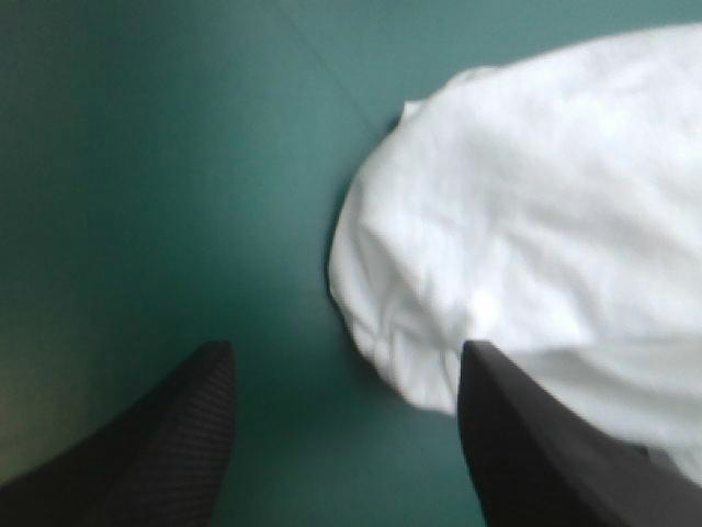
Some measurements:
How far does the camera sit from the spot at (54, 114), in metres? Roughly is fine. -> Its depth is about 0.17 metres.
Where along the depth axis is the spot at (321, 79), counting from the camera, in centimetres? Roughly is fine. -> That's 19 centimetres.
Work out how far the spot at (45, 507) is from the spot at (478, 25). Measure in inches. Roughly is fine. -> My estimate is 8 inches.
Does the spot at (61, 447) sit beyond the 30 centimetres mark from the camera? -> nope
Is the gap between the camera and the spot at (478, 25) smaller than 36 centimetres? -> yep
